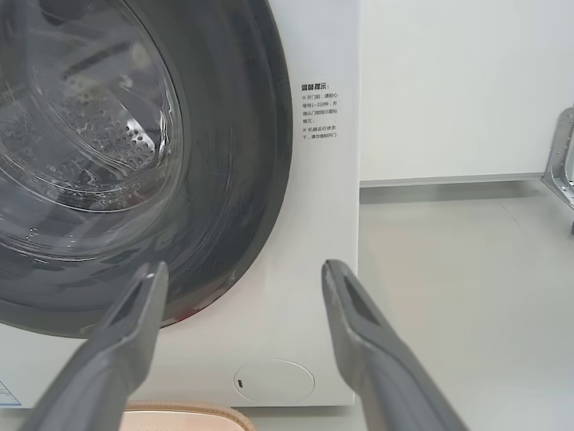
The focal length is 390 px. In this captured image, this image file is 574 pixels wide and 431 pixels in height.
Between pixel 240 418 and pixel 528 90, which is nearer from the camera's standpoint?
pixel 240 418

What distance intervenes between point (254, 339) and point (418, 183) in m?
0.761

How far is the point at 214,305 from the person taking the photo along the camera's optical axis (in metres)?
0.480

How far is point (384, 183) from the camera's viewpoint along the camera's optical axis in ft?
3.674

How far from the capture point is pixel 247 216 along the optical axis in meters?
0.408

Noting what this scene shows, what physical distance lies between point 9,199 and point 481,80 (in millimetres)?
972

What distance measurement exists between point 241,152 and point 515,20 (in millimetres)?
819

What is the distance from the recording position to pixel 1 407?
594 millimetres

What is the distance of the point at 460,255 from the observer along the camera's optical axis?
0.938 m

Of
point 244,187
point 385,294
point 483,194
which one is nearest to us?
point 244,187

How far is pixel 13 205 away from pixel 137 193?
161 mm

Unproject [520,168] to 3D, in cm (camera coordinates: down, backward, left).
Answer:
(-11.7, -105.8, -59.5)

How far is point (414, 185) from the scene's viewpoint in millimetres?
1199

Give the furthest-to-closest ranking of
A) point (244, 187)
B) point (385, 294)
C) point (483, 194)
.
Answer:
1. point (483, 194)
2. point (385, 294)
3. point (244, 187)

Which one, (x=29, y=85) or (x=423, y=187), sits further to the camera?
(x=423, y=187)

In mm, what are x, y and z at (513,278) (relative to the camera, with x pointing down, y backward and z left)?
(135, -852, -479)

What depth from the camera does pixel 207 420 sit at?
46.5 cm

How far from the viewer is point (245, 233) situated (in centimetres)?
41.6

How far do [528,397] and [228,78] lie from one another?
64.1 centimetres

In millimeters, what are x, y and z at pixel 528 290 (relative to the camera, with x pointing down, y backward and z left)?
(152, -818, -491)

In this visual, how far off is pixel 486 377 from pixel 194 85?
63.2 centimetres

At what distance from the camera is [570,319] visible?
29.11 inches

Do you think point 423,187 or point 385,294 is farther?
point 423,187
